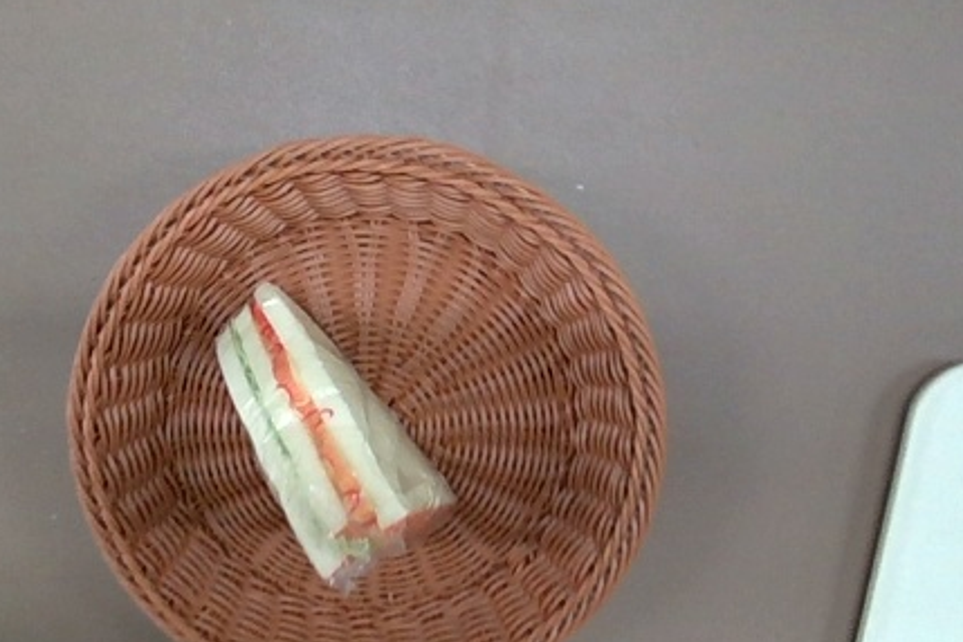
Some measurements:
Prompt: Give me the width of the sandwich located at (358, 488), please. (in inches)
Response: 2.4 inches

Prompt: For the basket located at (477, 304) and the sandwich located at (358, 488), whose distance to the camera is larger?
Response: the basket

